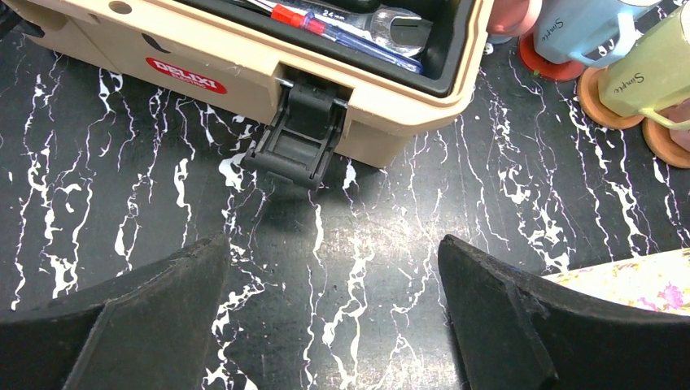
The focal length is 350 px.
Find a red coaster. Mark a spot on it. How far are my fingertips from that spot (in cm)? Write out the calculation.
Where the fingertips would meet: at (333, 240), depth ≈ 14.9 cm
Red coaster: at (556, 72), depth ≈ 43.2 cm
Ahead = object depth − fingertip depth = 43.2 − 14.9 = 28.3 cm
Right of the fingertips ≈ 27.3 cm
Down from the fingertips ≈ -17.4 cm
Distance = √(ahead² + right² + down²) = √(28.3² + 27.3² + (-17.4)²) = 43.0 cm
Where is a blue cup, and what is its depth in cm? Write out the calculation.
Location: (578, 23)
Edge pixels: (534, 33), (637, 33)
Apparent size = 637 − 534 = 103 px
Actual size ≈ 10.2 cm
Depth = focal length × actual size ÷ apparent size = 350 × 10.2 ÷ 103 = 34.7 cm
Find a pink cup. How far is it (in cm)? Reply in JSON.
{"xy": [513, 16], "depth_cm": 37.4}
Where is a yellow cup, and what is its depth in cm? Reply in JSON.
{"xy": [645, 80], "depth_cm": 35.9}
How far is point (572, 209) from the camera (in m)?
0.395
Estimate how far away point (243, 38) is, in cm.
21.9
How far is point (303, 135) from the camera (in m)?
0.249
